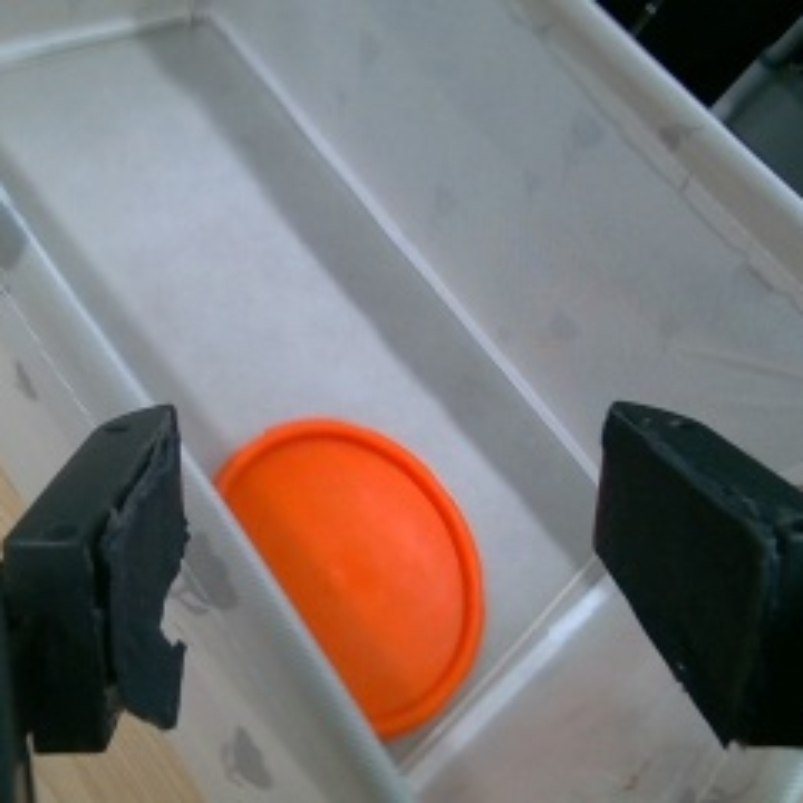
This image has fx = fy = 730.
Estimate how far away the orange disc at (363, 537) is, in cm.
35.3
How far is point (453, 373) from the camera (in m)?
0.431
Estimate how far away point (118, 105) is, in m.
0.448
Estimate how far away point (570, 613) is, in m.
0.383
